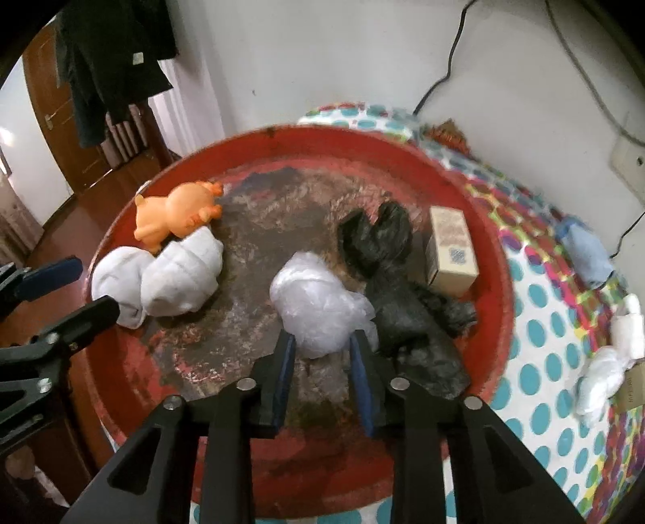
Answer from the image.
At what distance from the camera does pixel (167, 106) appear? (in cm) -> 97.6 centimeters
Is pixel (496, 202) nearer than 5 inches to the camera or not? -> no
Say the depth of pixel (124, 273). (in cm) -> 13.2 centimeters
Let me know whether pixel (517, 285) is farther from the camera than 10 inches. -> no
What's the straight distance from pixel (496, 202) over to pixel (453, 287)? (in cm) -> 15.9 centimeters
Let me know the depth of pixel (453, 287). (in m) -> 0.149 meters
